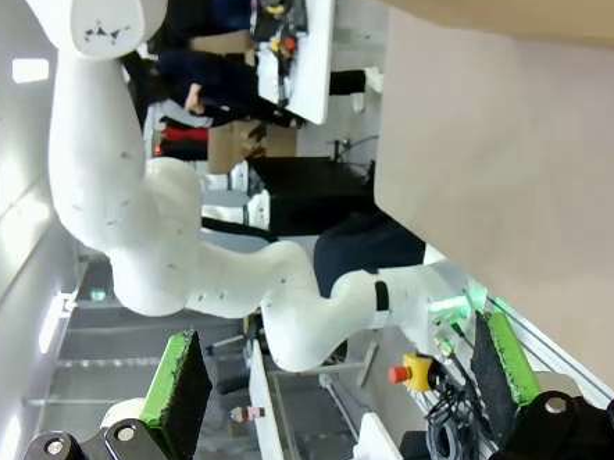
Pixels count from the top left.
<question>Which has the larger depth value, the spot at (97,18) or the spot at (571,209)?</question>
<answer>The spot at (571,209).</answer>
<question>From this vantage point, how far off is the spot at (586,7)?</question>
<answer>Approx. 295 mm.</answer>
<question>dist the spot at (97,18) to the spot at (17,15)?</question>
<answer>Approx. 4499 mm.</answer>
<question>Depth check: is the spot at (306,46) in front of the spot at (334,321) from the camera's point of view? Yes or no?</question>
<answer>No.</answer>
<question>Quick one: depth of the spot at (342,367)?</question>
<answer>Approx. 3626 mm.</answer>
